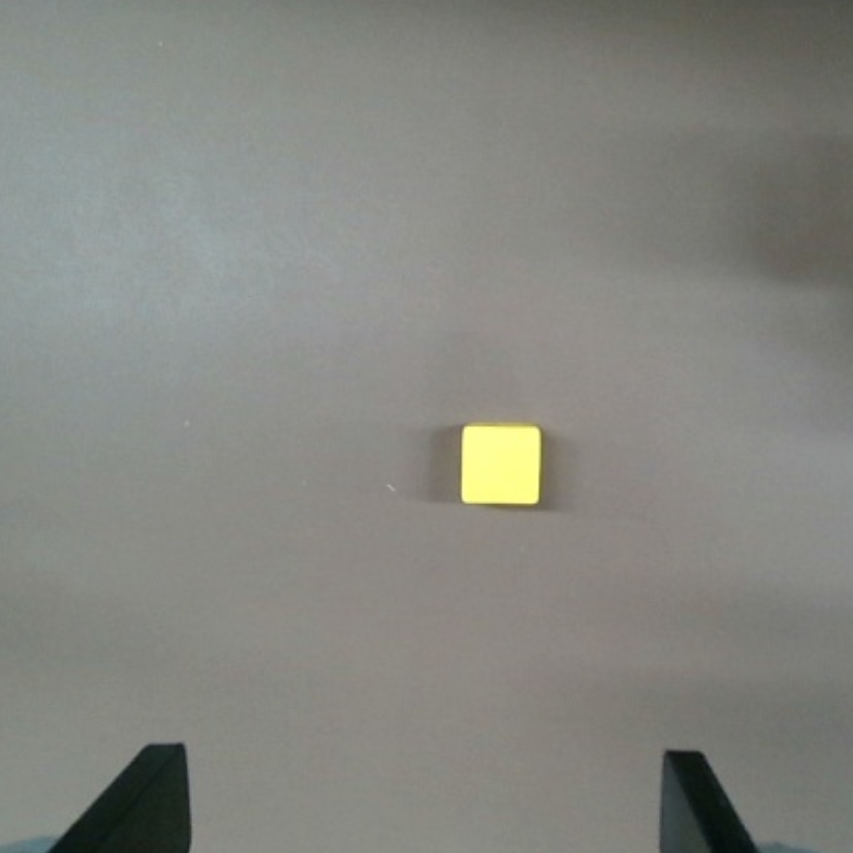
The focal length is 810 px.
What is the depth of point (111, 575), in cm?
57.8
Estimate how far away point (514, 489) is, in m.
0.519
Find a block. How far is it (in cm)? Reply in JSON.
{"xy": [502, 452], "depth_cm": 51.6}
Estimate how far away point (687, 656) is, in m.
0.579
